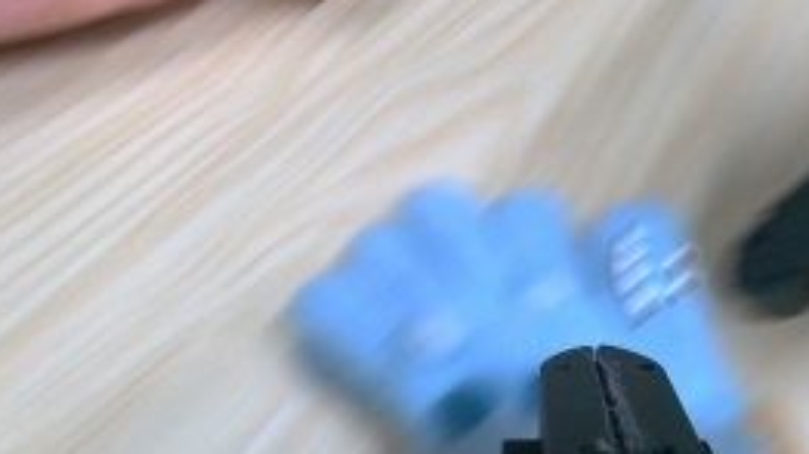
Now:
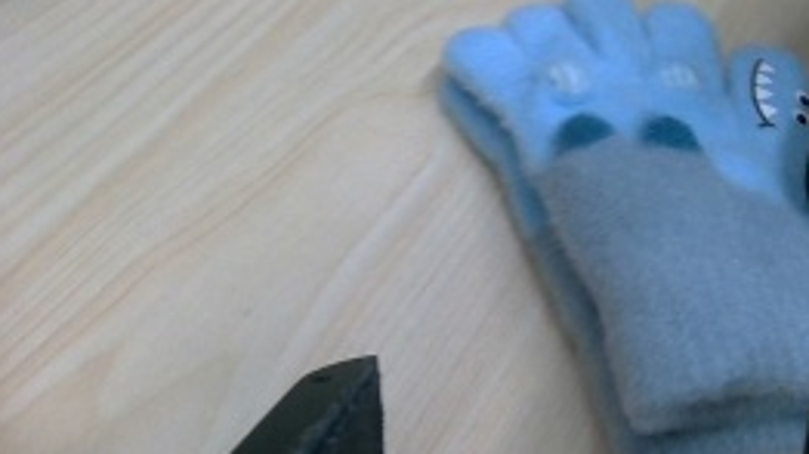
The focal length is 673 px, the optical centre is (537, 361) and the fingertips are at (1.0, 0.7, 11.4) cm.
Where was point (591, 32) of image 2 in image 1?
[446, 255]
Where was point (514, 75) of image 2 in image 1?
[373, 339]
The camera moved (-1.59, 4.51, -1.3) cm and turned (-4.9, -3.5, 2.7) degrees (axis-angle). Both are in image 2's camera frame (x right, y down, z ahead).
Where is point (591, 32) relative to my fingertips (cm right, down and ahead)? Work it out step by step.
Same point in image 1: (446, 255)
Lens distortion: small
Without the rotation = (446, 255) rotated by (4.9, 3.5, -2.7) degrees = (480, 200)
Shift in y = 200 - 32 = 168 px
Pixels from centre = 200 - 361 = -161 px
Depth = (focal length · move down - pixels from centre · move ahead) / shift = (673 · 4.51 - (-161) · (-1.3)) / 168 = (3035.23 - 209.3) / 168 = 2825.93 / 168 = 16.8 cm
Right of the camera = (x - centre x) · depth / focal length = (591 - 537) · 16.8 / 673 = 1.3 cm
Down from the camera = (y - centre y) · depth / focal length = (32 - 361) · 16.8 / 673 = -8.2 cm
From the fingertips = (right, down, depth) - fingertips = (1.3, -8.2, 16.8) - (1.0, 0.7, 11.4) = (0.3, -8.9, 5.4) cm
Between the fingers? no
